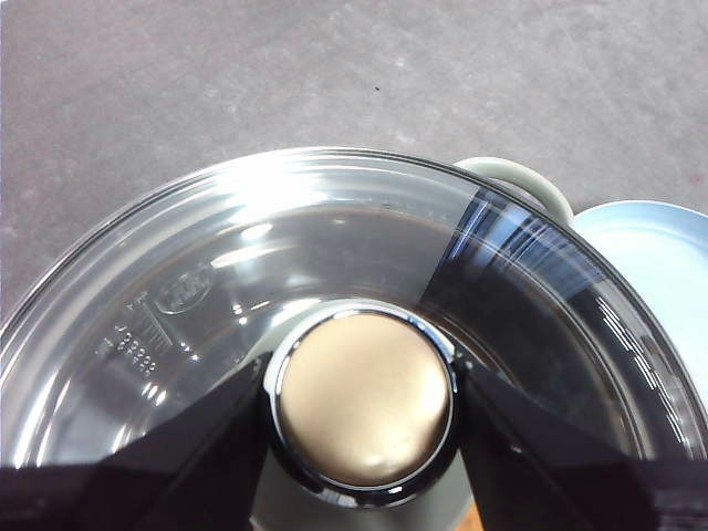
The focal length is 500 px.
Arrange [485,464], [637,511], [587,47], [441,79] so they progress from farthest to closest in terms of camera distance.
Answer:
1. [587,47]
2. [441,79]
3. [485,464]
4. [637,511]

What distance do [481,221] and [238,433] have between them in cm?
12.1

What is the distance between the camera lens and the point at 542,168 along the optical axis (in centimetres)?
40.7

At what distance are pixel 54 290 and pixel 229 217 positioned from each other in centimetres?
6.2

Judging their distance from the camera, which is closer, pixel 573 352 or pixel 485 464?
pixel 485 464

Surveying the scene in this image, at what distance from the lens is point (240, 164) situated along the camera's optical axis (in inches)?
7.28

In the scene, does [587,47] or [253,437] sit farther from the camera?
[587,47]

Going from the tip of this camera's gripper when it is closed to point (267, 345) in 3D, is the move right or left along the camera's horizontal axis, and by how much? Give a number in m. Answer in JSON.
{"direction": "left", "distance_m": 0.026}

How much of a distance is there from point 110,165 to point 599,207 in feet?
1.173

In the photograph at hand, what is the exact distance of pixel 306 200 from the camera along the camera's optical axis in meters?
0.191

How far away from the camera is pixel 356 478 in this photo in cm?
10.0

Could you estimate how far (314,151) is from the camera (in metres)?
0.189

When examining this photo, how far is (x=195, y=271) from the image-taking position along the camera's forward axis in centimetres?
18.8

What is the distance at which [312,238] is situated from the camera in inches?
7.70

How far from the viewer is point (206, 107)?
0.409 m

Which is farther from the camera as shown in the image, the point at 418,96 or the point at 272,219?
the point at 418,96

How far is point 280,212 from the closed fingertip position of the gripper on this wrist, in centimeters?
8.1

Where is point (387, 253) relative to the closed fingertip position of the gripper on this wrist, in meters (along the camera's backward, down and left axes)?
(-0.066, -0.032, -0.010)

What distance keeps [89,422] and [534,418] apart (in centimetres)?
15.3

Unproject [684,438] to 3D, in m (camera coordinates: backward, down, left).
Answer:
(-0.168, 0.057, -0.107)

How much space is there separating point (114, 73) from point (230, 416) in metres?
0.421

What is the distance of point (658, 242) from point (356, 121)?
24.9 centimetres

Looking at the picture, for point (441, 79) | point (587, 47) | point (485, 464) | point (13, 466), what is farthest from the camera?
point (587, 47)

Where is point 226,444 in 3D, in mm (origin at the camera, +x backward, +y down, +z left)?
(-100, 35, 27)

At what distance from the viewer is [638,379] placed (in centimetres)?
17.5

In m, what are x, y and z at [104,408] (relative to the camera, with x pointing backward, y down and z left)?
(-0.180, 0.051, 0.092)

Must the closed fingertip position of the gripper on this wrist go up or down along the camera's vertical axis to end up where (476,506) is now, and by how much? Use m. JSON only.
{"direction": "down", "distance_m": 0.029}
